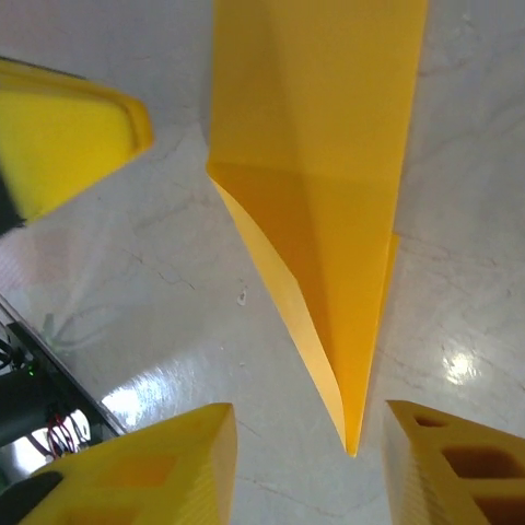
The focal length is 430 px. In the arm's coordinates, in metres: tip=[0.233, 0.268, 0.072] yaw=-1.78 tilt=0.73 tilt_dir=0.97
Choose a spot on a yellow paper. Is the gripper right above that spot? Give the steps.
Yellow paper: pixel (313, 77)
Where the gripper would land: (428, 340)
Offset right in the picture ≈ -0.043 m
Offset up in the picture ≈ 0.087 m
Picture right, in the arm's axes = (cos(yaw), sin(yaw)) = (cos(-1.78), sin(-1.78)) = (-0.208, -0.978)
Picture up, in the arm's axes = (-sin(yaw), cos(yaw)) = (0.978, -0.208)
Move = offset right × picture right + offset up × picture up = -0.043 × (-0.208, -0.978) + 0.087 × (0.978, -0.208) = (0.094, 0.024) m
Target = tip + move = (0.233, 0.268) + (0.094, 0.024) = (0.327, 0.292) m
Distance to move = √(0.094² + 0.024²) = 0.097 m
Lined up (within 0.02 m)? 0.097 ≥ 0.02, so no
